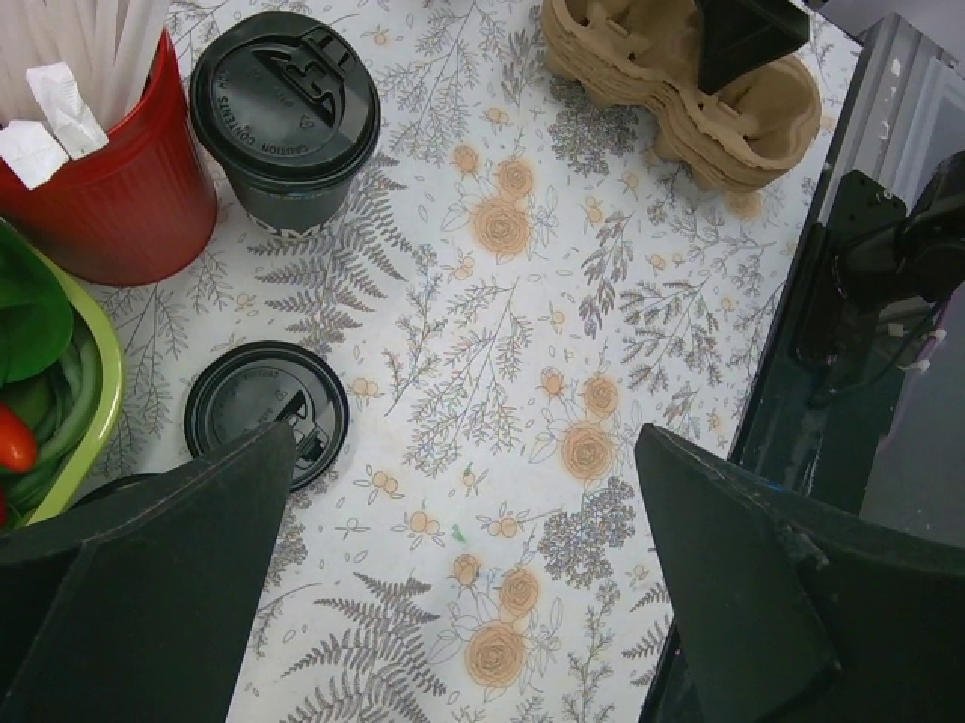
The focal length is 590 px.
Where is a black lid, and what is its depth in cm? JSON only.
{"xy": [287, 112], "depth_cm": 27.7}
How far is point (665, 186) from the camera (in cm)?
47.5
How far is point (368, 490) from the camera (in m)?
0.372
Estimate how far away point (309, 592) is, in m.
0.353
